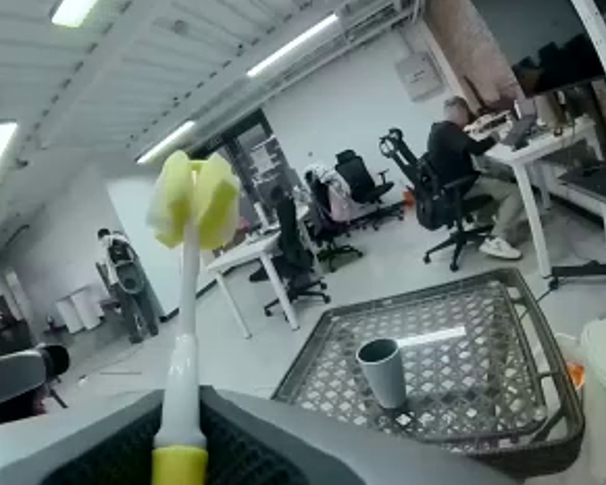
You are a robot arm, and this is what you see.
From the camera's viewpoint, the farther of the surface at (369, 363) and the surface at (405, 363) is the surface at (405, 363).
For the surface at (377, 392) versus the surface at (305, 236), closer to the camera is the surface at (377, 392).
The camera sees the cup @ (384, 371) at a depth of 22 inches.
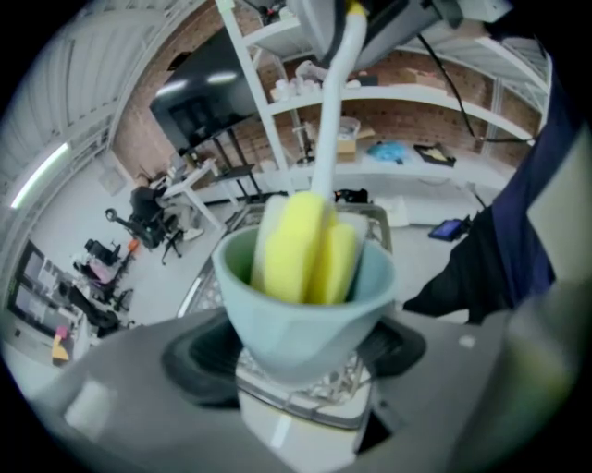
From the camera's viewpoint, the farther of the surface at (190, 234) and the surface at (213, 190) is the surface at (213, 190).
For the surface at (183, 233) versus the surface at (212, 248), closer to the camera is the surface at (212, 248).
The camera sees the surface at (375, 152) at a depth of 29 inches.
